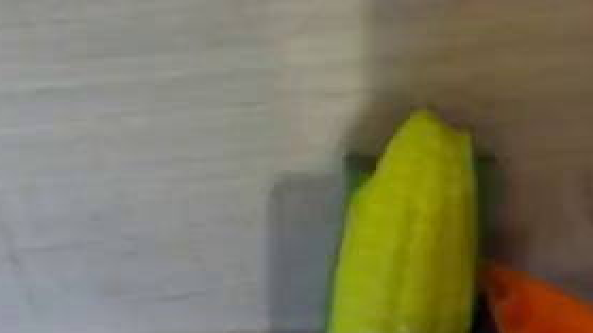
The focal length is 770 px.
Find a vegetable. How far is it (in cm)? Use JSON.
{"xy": [409, 247], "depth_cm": 16.3}
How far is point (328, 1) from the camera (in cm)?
16.9
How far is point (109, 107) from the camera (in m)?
0.181
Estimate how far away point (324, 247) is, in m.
0.199
